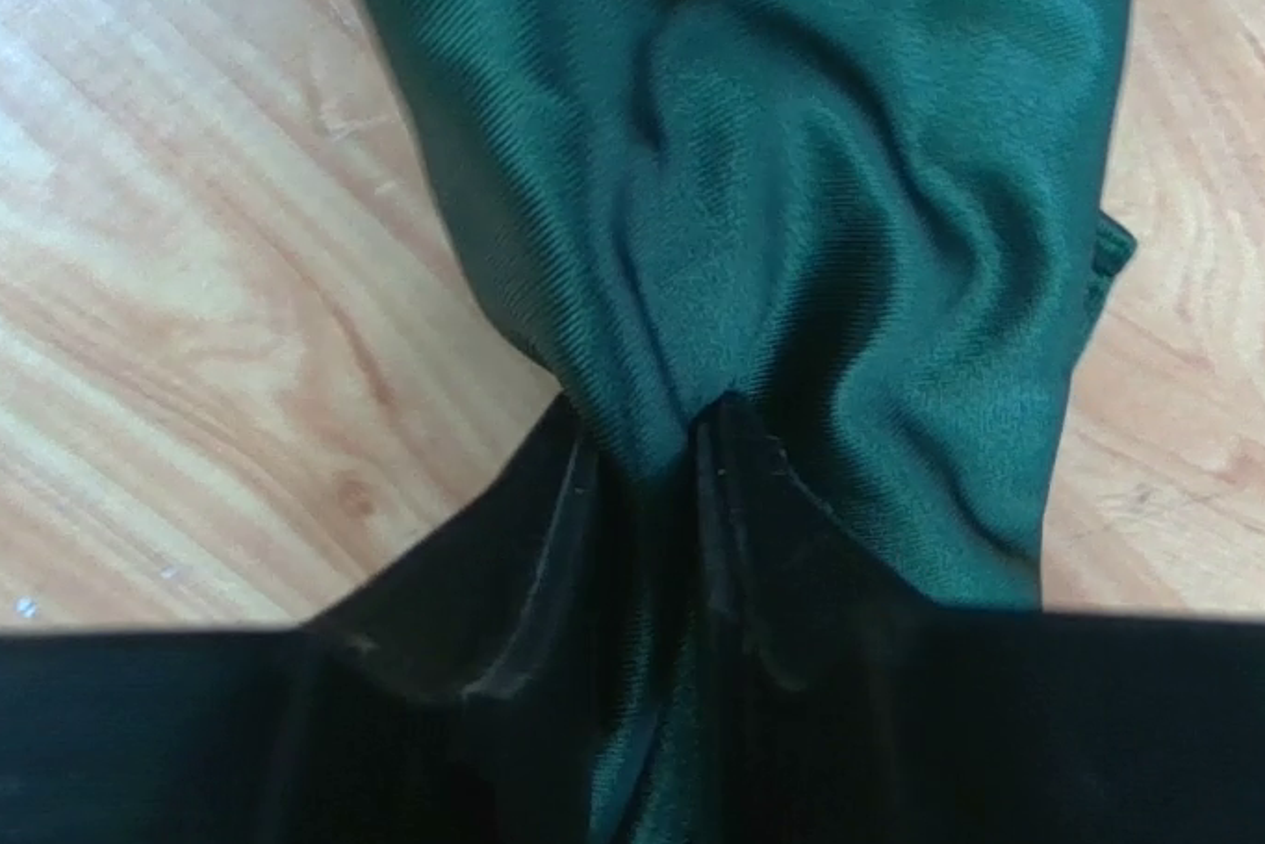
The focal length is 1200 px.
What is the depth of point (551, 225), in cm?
12.7
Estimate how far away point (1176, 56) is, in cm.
16.1
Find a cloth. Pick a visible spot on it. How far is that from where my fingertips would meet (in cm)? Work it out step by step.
Where the fingertips would meet: pixel (639, 425), depth ≈ 14.9 cm
Cloth: pixel (770, 164), depth ≈ 13.9 cm
Forward = object depth − fingertip depth = 13.9 − 14.9 = -1.0 cm
Right of the fingertips ≈ 1.5 cm
Down from the fingertips ≈ -3.1 cm
Distance = √(forward² + right² + down²) = √((-1.0)² + 1.5² + (-3.1)²) = 3.6 cm
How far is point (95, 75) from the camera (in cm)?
13.3
